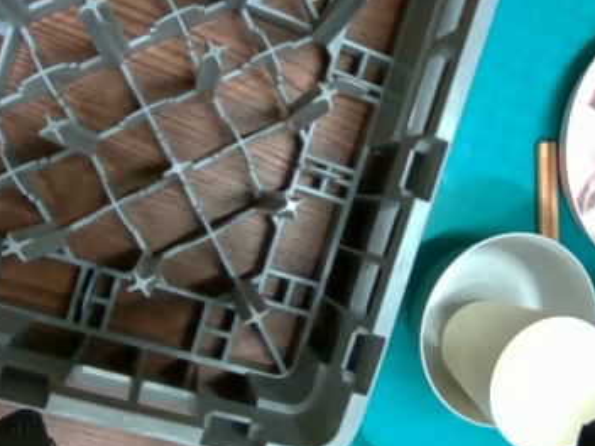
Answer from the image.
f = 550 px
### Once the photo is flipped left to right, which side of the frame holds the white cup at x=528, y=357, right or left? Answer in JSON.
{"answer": "left"}

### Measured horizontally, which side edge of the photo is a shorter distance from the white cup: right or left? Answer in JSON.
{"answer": "right"}

